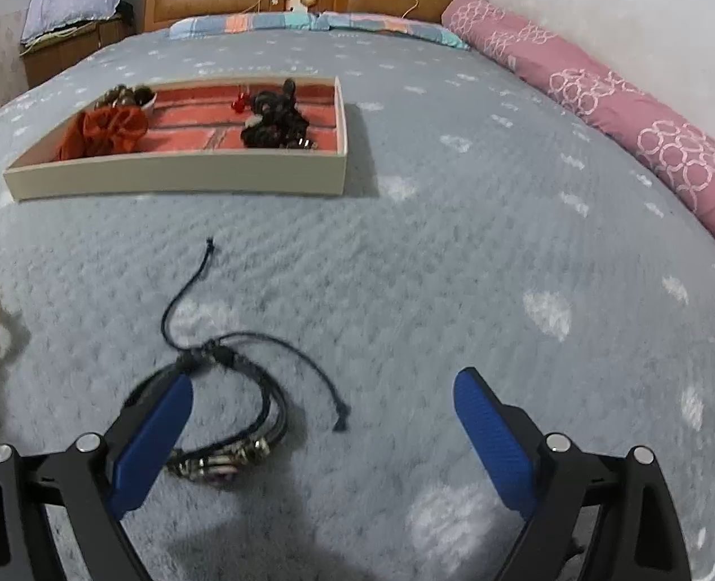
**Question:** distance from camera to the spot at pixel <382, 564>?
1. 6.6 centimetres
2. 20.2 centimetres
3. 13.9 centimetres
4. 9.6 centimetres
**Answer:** 4. 9.6 centimetres

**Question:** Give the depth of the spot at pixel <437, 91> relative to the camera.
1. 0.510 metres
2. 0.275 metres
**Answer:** 1. 0.510 metres

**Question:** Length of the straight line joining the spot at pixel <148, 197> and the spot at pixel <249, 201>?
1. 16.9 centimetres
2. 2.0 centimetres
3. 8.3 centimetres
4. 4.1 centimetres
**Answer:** 3. 8.3 centimetres

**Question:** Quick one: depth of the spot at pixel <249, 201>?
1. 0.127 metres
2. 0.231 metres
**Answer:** 2. 0.231 metres

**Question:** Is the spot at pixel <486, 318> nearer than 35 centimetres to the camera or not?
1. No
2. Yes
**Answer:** 2. Yes

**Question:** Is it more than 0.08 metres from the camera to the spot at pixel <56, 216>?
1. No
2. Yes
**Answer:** 2. Yes

